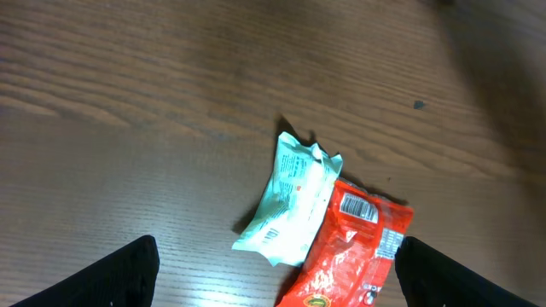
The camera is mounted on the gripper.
Is the narrow red stick pack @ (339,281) positioned less than 100 mm from the arm's fingertips? Return JSON.
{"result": false}
